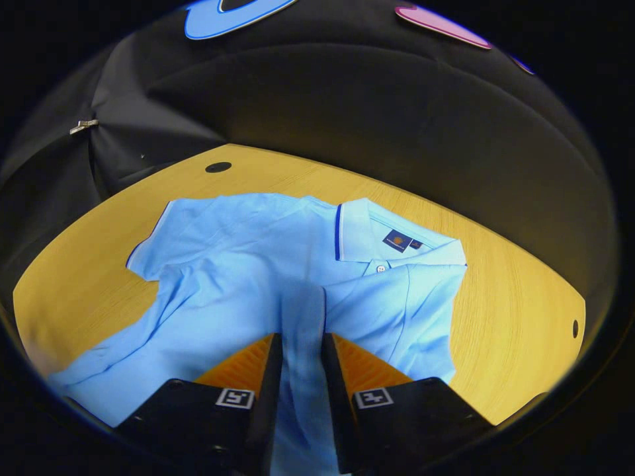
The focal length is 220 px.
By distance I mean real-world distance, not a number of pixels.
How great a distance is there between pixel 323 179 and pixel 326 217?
0.372 ft

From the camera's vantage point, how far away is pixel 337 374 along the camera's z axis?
0.276 ft

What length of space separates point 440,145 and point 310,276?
265 millimetres

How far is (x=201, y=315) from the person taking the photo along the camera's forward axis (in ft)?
0.463

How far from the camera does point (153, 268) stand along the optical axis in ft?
0.538

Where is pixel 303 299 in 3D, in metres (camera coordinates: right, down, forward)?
(-0.011, 0.056, 0.163)

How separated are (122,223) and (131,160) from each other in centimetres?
40.2

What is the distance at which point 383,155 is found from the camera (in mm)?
304

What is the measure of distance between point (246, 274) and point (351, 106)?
11.53 inches

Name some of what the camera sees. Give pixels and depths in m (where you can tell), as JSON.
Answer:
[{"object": "wooden table", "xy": [512, 311]}, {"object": "light-blue polo shirt", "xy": [248, 264], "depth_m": 0.186}]

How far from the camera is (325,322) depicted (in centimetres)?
15.1

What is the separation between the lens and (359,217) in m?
0.247

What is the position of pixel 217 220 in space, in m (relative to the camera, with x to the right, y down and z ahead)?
(-0.118, -0.025, 0.233)

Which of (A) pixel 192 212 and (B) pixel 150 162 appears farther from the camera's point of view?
(B) pixel 150 162

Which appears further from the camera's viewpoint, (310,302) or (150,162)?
(150,162)

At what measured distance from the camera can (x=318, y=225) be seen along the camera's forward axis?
0.778ft

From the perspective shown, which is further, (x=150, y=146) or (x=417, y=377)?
(x=150, y=146)

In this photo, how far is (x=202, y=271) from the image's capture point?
0.172 metres
